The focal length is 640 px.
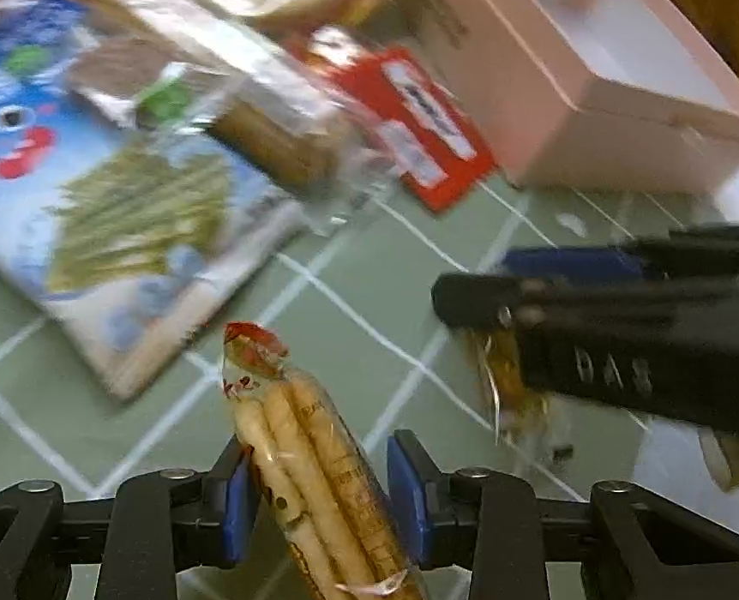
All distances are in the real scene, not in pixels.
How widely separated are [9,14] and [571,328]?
217 mm

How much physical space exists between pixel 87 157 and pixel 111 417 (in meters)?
0.08

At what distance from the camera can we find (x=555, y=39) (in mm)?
254

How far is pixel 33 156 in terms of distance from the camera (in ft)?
0.58

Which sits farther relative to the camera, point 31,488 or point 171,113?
point 171,113

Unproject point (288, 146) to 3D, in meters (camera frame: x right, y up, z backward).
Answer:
(-0.028, 0.053, -0.218)

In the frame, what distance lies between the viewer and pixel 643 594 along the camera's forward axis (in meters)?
0.07

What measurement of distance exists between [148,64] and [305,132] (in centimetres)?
6.0

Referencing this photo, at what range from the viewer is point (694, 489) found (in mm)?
241

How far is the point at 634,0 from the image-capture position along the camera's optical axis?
41.6cm

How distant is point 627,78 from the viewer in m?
0.43

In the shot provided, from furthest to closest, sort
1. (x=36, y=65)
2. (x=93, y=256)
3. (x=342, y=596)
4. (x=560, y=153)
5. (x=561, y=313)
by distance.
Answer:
(x=560, y=153) > (x=36, y=65) > (x=93, y=256) > (x=561, y=313) > (x=342, y=596)

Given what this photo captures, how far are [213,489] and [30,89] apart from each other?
0.540 ft

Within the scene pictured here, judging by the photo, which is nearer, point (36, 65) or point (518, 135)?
point (36, 65)

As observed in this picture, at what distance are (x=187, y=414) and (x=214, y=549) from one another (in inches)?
3.21

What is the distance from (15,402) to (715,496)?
27.0 cm

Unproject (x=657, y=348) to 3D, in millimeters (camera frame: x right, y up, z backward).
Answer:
(58, -10, -119)

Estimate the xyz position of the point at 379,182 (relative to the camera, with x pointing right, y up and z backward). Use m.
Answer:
(0.004, 0.045, -0.244)

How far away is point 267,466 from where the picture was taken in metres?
0.12

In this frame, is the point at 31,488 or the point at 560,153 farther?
the point at 560,153

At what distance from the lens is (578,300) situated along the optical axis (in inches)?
5.78

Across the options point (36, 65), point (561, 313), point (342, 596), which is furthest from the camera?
point (36, 65)

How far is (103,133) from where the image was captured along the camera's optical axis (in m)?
0.19
